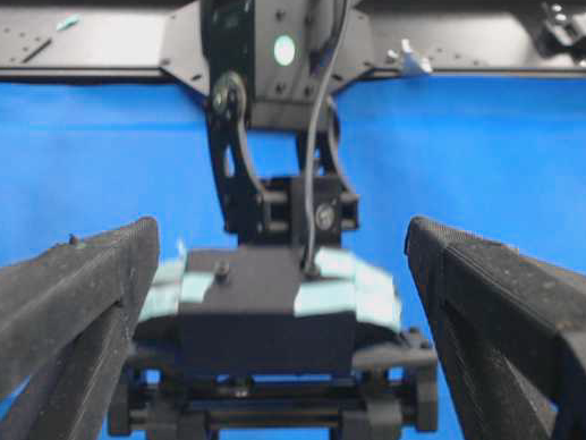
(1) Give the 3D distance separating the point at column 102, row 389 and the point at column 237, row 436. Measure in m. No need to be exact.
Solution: 0.30
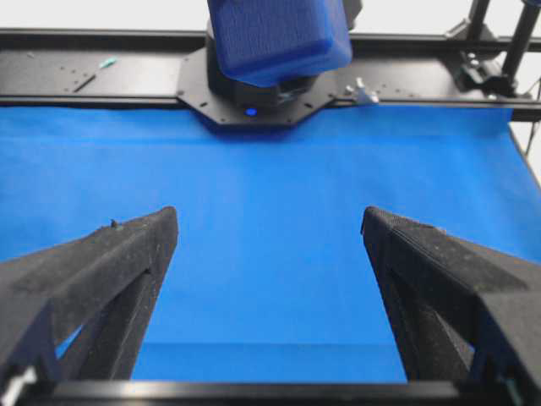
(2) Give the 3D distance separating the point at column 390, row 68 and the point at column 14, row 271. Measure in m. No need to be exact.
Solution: 0.70
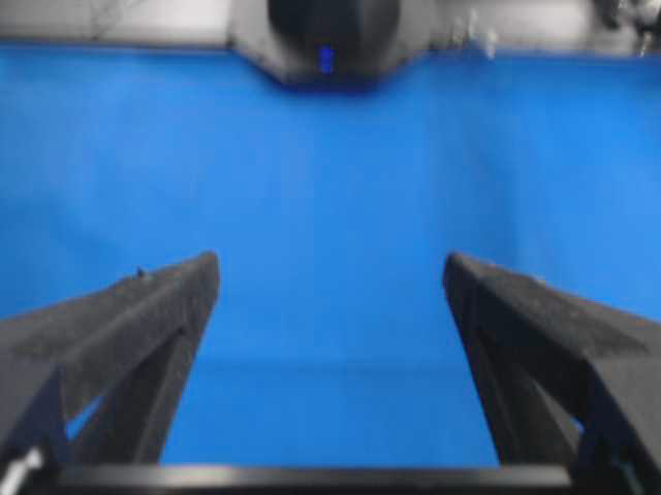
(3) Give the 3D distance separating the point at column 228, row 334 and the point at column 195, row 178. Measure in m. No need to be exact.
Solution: 0.14
